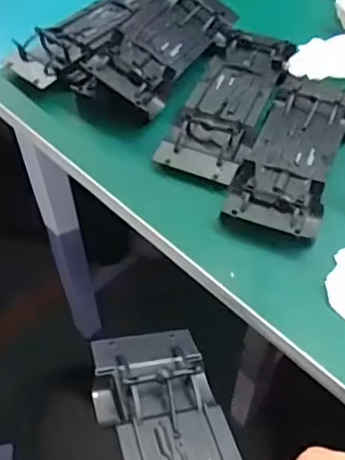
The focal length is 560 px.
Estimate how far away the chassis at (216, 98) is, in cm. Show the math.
Edges: (268, 37), (189, 174)
True size ≈ 14.8 cm
Size in pixels = sqrt((268 - 189)^2 + (174 - 37)^2) = 158 px
Depth = focal length * true size / size in pixels = 560 * 14.8 / 158 = 52.5 cm
